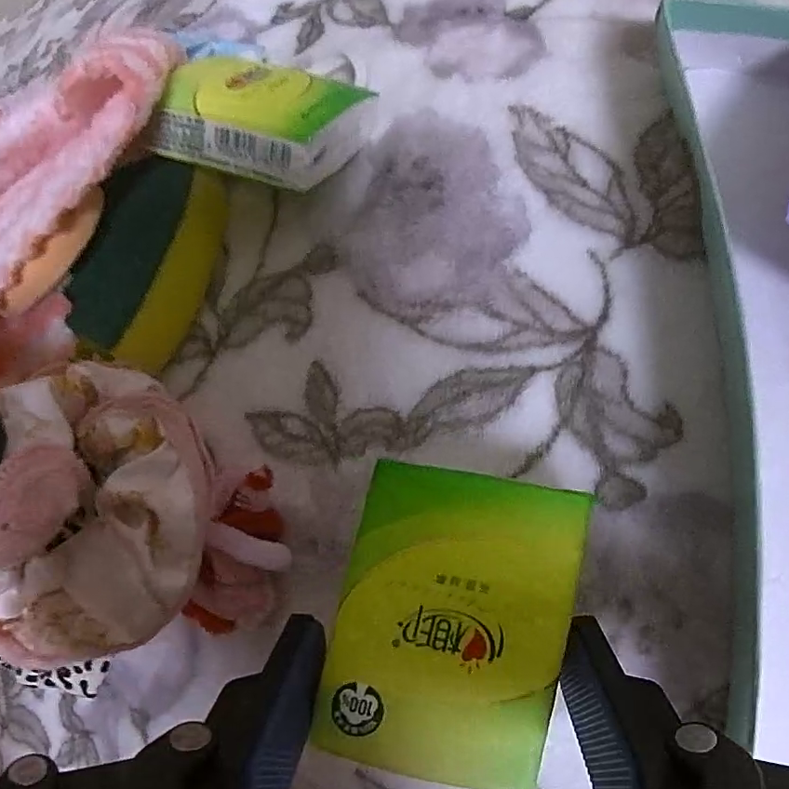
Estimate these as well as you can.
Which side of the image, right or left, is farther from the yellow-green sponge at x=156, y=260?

right

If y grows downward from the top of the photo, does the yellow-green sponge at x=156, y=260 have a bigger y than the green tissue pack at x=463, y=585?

no

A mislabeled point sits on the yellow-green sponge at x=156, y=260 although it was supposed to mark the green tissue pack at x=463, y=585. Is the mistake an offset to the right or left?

left

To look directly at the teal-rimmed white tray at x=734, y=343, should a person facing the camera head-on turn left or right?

left

